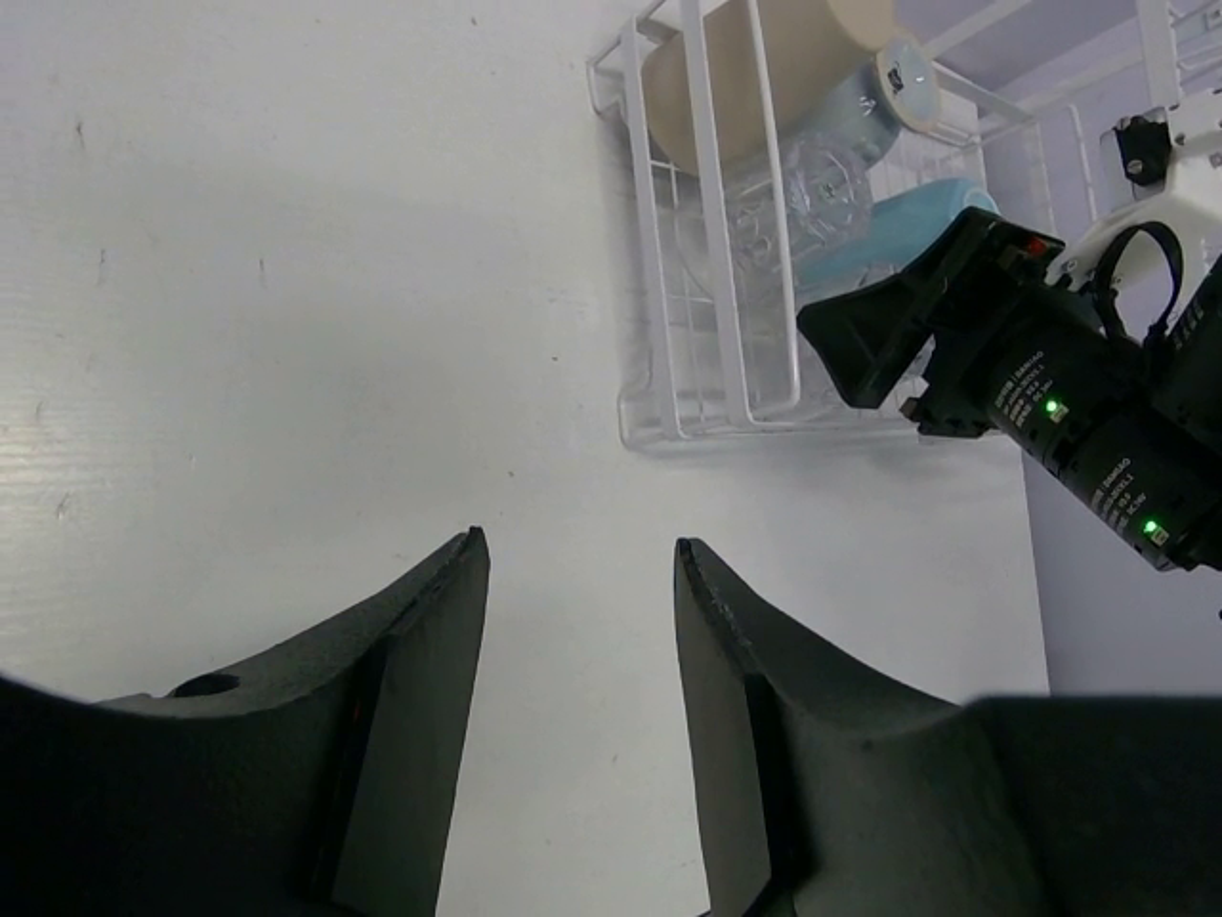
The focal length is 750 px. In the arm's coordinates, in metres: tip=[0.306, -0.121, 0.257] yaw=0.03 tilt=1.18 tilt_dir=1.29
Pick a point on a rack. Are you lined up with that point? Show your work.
Rack: at (648, 383)
Where the gripper would land, going straight down: (283, 581)
Gap right in the image ~ 0.210 m
Gap up in the image ~ 0.134 m
Image right, in the arm's axes = (cos(yaw), sin(yaw)) = (cos(0.03), sin(0.03)) = (1.000, 0.030)
Image up, in the arm's axes = (-sin(yaw), cos(yaw)) = (-0.030, 1.000)
Move = gap right * image right + gap up * image up = 0.210 * (1.000, 0.030) + 0.134 * (-0.030, 1.000) = (0.206, 0.140) m
Target = tip + move = (0.306, -0.121) + (0.206, 0.140) = (0.512, 0.019) m
Length of the move = sqrt(0.206**2 + 0.140**2) = 0.249 m
Lined up (within 0.02 m)? 0.249 >= 0.02, so no
